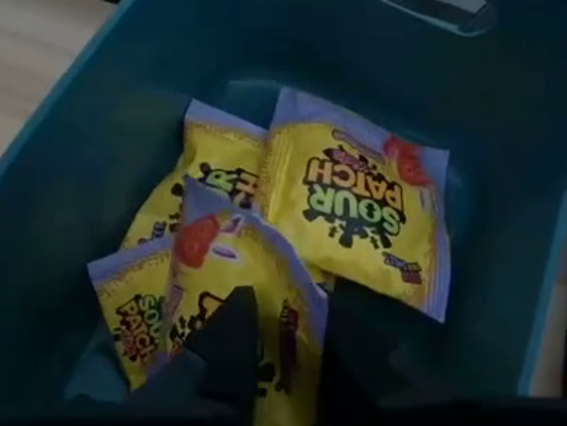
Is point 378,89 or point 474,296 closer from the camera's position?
point 474,296

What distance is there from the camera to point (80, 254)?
0.148 m

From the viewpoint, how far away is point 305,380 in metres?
0.090

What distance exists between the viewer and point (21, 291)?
12.1cm

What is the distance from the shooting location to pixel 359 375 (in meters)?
0.066

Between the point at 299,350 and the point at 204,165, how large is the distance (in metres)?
0.100

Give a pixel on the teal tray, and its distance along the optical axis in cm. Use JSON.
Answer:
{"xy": [540, 146], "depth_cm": 16.9}

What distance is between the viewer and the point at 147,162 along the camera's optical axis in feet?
0.563

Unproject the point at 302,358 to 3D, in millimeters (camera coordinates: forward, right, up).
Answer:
(92, 3, -28)

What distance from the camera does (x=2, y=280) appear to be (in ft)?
0.365

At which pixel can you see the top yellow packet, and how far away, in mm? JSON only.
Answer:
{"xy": [283, 372], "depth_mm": 94}

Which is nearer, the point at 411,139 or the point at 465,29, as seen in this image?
the point at 465,29

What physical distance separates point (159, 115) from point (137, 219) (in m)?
0.038

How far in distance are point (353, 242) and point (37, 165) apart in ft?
0.330

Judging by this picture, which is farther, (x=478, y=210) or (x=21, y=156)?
(x=478, y=210)

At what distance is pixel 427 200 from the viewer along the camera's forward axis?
0.191 metres

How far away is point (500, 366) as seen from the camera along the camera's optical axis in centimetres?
14.3

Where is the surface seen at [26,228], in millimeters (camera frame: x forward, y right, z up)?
(114, -66, -4)

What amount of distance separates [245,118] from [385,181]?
0.063 m
